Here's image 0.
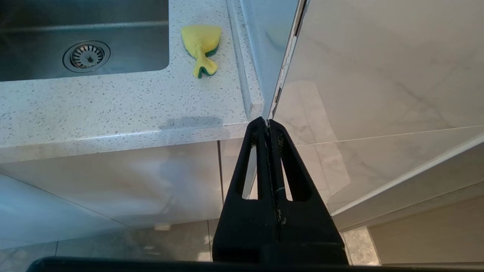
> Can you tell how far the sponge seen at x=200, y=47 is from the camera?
33.6 centimeters
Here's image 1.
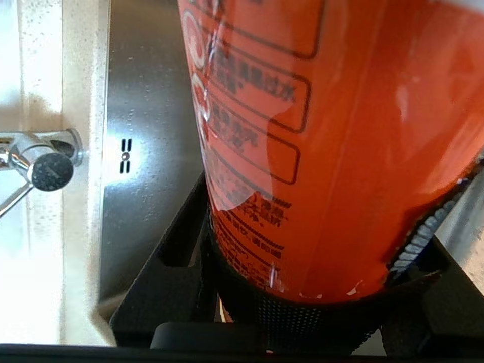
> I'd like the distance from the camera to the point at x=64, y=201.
51.3 centimeters
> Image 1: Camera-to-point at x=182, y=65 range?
46.2 centimeters
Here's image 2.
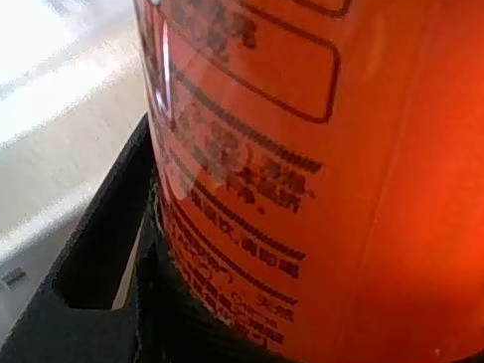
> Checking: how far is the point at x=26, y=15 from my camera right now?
48.4 centimeters
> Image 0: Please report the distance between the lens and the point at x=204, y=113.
30.3 centimeters
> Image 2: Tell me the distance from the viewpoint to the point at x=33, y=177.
54.0 centimeters
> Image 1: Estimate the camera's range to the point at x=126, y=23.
40.0 centimeters
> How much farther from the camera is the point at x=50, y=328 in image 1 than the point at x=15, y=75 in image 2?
8.3 centimeters
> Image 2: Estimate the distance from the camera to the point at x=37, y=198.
53.3 centimeters
